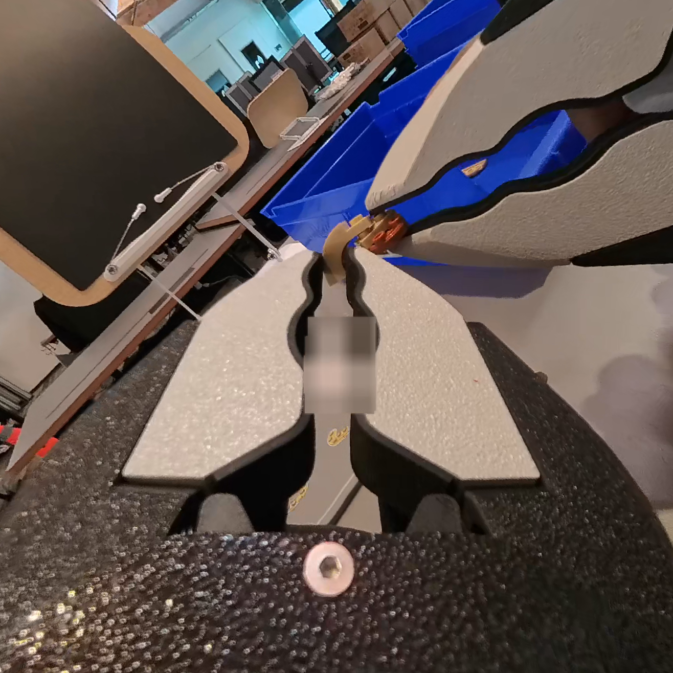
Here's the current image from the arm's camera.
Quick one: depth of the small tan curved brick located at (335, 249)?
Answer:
13.4 centimetres
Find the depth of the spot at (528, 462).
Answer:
6.8 centimetres
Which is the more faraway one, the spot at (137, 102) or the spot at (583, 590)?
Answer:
The spot at (137, 102)
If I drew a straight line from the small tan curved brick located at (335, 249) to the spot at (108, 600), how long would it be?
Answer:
10.6 centimetres
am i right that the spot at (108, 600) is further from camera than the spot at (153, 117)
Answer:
No
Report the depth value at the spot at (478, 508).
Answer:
6.3 centimetres
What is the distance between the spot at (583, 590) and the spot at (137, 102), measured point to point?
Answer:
64.1 centimetres
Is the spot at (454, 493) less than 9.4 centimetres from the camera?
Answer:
Yes
